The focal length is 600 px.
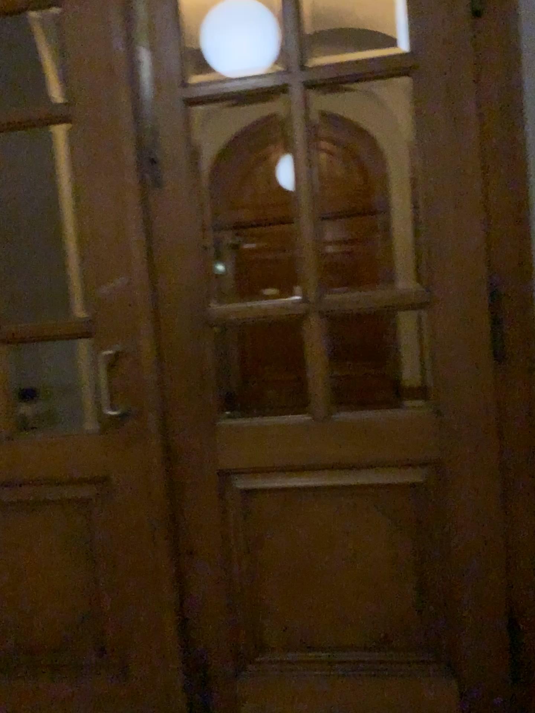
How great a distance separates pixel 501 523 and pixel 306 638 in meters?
0.73

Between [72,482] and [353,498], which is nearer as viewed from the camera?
[353,498]

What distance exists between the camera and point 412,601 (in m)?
1.89

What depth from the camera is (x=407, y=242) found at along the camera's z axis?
181cm

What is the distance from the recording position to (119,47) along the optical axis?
74.0 inches

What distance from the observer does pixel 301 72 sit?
1797mm

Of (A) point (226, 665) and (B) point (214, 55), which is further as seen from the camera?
(A) point (226, 665)

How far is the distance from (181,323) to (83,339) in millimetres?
322

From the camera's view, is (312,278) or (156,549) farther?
(156,549)

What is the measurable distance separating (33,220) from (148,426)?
81 cm

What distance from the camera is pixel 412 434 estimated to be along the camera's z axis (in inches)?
72.8

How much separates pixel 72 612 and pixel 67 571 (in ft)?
0.47

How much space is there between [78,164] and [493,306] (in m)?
1.37

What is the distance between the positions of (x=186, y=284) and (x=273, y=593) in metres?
1.05

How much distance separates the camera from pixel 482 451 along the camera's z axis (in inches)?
71.9

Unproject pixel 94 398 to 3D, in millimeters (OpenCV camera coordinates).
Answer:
(-552, 160, 1921)

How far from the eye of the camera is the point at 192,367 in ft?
6.39

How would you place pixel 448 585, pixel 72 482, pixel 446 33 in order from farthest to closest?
1. pixel 72 482
2. pixel 448 585
3. pixel 446 33

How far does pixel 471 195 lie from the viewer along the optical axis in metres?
1.79

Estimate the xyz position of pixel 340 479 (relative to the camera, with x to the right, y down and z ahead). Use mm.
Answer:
(237, 420, 1921)

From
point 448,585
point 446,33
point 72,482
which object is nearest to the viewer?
point 446,33

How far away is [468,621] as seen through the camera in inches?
73.6

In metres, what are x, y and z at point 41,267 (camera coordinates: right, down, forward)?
(-0.77, -0.28, 2.06)
